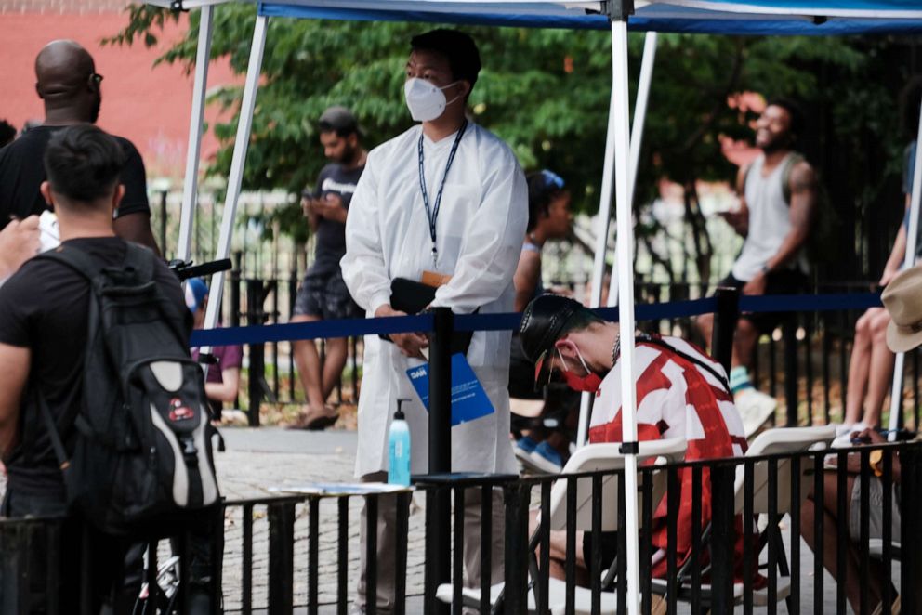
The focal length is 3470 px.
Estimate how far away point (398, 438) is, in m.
11.66
